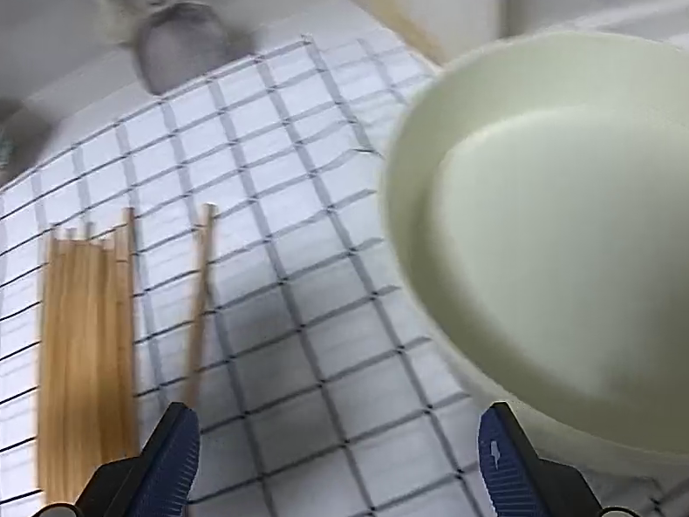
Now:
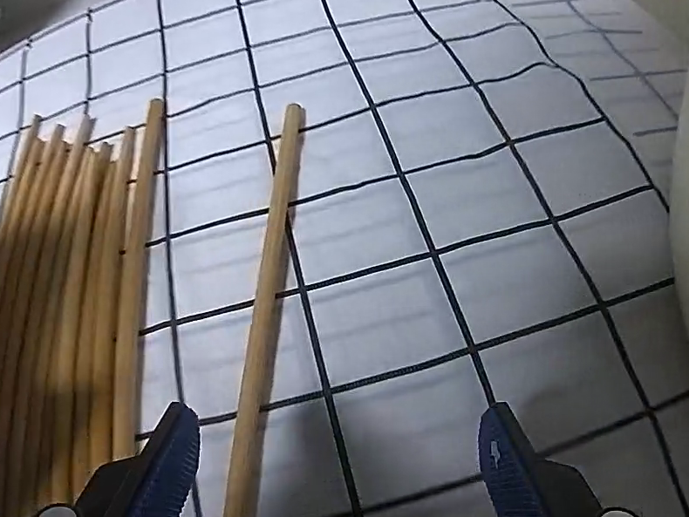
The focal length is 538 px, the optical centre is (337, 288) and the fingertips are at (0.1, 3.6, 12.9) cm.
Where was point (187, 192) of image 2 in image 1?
[153, 264]
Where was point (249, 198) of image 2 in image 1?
[189, 263]
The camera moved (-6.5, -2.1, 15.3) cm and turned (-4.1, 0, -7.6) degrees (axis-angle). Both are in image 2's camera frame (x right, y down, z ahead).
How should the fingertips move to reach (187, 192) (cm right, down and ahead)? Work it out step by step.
Match in image 1: (153, 264)
Lens distortion: too large to triangulate
Depth by eye ≈ 21.6 cm
Right of the camera ≈ -6.3 cm
Down from the camera ≈ -4.0 cm
Offset = (right, down, depth) - fingertips = (-6.3, -4.0, 21.6) - (0.1, 3.6, 12.9) = (-6.4, -7.6, 8.7) cm
If I closed now, would that point be between the fingertips? no
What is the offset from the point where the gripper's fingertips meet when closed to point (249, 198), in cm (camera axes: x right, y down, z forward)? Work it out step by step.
Match in image 1: (189, 263)
Lens distortion: too large to triangulate
Depth by eye ≈ 21.0 cm
Right of the camera = (x - centre x) * depth / focal length = (249 - 337) * 21.0 / 538 = -3.4 cm
Down from the camera = (y - centre y) * depth / focal length = (198 - 288) * 21.0 / 538 = -3.5 cm
Offset = (right, down, depth) - fingertips = (-3.4, -3.5, 21.0) - (0.1, 3.6, 12.9) = (-3.5, -7.1, 8.1) cm
If I closed now, would that point be between the fingertips? no
